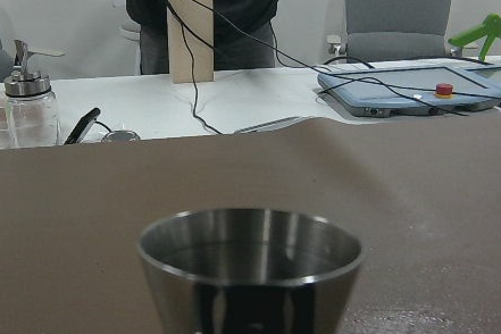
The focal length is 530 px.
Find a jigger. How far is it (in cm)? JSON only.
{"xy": [282, 302], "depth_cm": 16.0}
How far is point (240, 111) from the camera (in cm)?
101.6
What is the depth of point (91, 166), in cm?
53.6
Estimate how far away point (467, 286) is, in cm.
34.5
